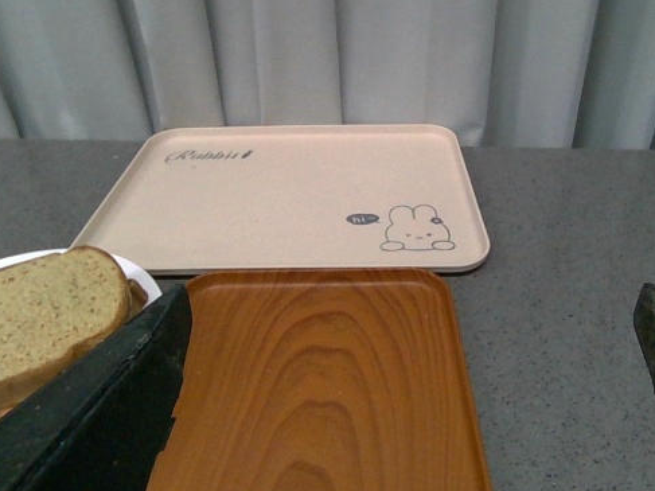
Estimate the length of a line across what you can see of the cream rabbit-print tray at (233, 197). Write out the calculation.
Actual span ≈ 37.6 cm
Opposite edges: (102, 202), (473, 197)
Span in the image = √((473 − 102)² + (202 − 197)²) = 371 px
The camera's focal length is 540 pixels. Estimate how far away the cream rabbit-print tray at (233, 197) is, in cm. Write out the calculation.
Distance from the camera = focal length × actual span ÷ span in the image = 540 × 37.6 ÷ 371 = 54.7 cm
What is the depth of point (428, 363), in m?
0.38
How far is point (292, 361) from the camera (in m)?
0.38
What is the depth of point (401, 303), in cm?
42.5
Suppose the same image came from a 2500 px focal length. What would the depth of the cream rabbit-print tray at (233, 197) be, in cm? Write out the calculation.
Distance from the camera = focal length × actual span ÷ span in the image = 2500 × 37.6 ÷ 371 = 253.4 cm
